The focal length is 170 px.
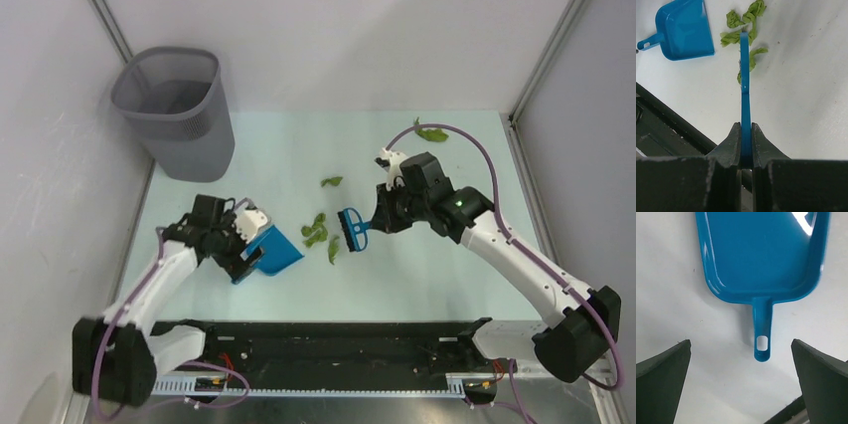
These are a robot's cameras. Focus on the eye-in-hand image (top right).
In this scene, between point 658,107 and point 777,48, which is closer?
point 777,48

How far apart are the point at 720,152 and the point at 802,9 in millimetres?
296

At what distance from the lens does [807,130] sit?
0.31m

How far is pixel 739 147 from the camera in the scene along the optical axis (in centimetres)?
9.3

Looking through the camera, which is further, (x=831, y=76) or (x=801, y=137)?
(x=801, y=137)

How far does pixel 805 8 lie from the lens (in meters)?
0.28

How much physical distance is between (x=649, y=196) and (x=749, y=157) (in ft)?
0.17

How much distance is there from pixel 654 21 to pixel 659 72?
0.12 metres

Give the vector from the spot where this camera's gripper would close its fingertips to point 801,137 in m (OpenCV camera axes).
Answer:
(0.106, 0.042, 0.167)

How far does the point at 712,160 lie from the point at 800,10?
0.32 meters

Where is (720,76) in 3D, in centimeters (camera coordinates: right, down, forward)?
(-4.4, -6.1, 36.0)

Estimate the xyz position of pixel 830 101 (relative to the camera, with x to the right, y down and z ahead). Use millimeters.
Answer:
(153, -7, 289)

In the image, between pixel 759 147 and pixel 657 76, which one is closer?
pixel 759 147

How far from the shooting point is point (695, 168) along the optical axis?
34 millimetres

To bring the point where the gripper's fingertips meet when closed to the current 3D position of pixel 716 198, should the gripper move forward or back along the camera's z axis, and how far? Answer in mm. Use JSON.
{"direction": "back", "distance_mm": 110}

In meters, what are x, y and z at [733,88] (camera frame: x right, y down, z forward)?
(-0.018, -0.036, 0.353)

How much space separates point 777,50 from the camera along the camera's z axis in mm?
310

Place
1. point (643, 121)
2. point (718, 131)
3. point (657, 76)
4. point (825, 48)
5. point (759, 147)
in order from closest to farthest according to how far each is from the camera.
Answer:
point (759, 147) < point (825, 48) < point (718, 131) < point (657, 76) < point (643, 121)

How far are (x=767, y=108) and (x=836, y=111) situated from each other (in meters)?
0.12

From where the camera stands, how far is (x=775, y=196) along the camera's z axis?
3.0 centimetres

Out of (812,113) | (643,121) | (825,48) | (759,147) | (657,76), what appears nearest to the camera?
(759,147)

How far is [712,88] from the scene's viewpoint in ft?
1.22

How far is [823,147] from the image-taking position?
30.4 centimetres

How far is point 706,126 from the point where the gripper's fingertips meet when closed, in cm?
25.7

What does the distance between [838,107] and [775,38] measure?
163mm

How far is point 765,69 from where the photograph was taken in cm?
32.3

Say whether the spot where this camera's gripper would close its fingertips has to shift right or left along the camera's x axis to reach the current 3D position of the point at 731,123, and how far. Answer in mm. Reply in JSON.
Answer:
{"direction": "left", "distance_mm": 27}
